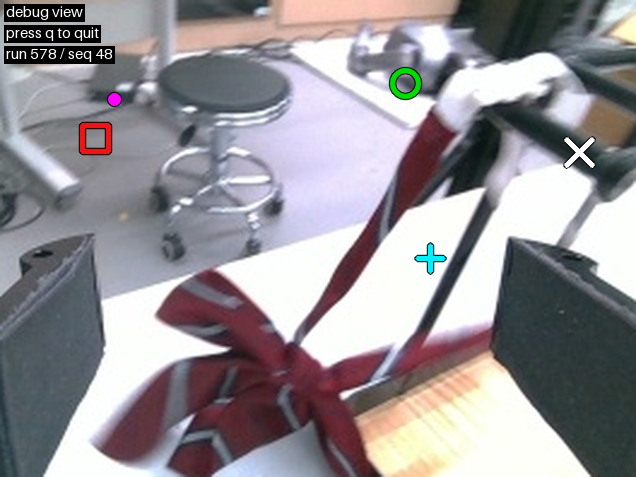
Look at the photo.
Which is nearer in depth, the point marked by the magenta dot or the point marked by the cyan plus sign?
point marked by the cyan plus sign
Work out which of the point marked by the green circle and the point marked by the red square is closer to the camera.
point marked by the red square
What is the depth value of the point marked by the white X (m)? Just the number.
0.13
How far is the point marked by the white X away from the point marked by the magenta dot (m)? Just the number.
2.12
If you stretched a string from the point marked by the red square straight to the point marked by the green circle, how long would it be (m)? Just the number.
1.41
